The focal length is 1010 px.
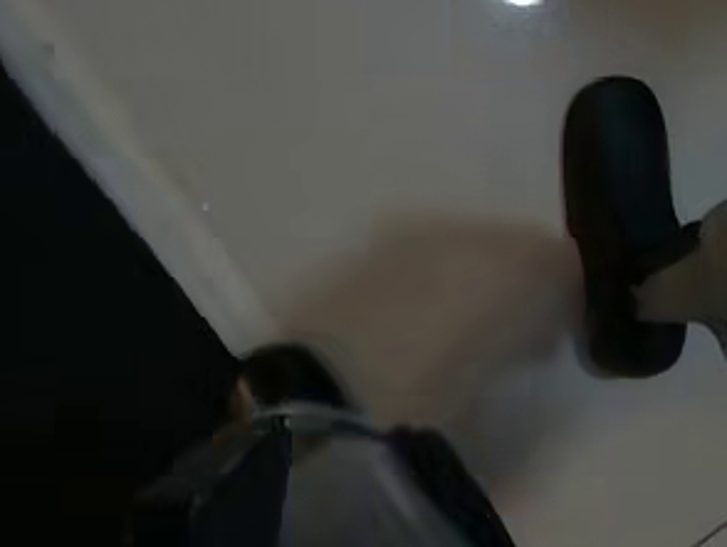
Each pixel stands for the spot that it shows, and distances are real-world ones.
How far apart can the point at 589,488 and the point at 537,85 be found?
279mm

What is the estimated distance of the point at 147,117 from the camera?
1.999 ft

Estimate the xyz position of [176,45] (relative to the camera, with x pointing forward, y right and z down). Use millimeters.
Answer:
(607, -103, -128)

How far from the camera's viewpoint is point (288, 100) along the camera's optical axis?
61.9 centimetres

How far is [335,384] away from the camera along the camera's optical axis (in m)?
0.631

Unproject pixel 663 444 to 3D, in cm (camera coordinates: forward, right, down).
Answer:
(68.9, 21.4, 12.2)

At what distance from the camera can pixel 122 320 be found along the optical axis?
619mm

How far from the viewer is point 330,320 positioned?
2.084 feet

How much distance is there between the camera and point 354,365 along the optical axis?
64.3 centimetres

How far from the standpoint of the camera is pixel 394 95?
626mm

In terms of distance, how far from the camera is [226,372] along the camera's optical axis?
24.82 inches

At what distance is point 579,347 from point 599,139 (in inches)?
5.50

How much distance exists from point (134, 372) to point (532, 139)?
0.928 ft

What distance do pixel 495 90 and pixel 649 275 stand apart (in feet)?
0.517

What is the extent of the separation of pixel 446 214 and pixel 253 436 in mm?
540

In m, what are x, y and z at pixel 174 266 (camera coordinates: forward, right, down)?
(0.619, -0.108, -0.003)

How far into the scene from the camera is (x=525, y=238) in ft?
2.124

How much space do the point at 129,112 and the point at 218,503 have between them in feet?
1.784
